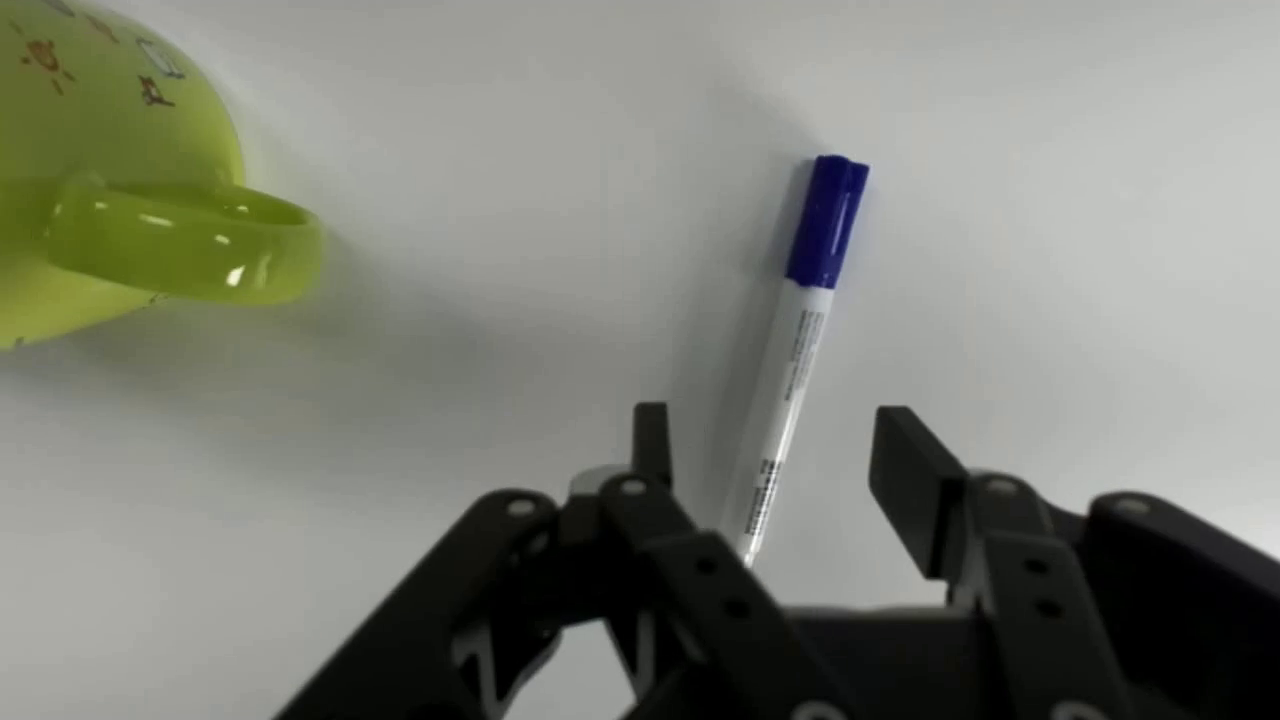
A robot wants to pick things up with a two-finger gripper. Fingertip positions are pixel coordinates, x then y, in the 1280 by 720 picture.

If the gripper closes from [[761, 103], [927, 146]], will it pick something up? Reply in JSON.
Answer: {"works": false, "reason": "misses"}

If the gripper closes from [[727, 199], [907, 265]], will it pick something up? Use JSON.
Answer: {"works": true}

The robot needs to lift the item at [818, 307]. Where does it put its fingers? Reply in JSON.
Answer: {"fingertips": [[757, 230], [875, 253]]}

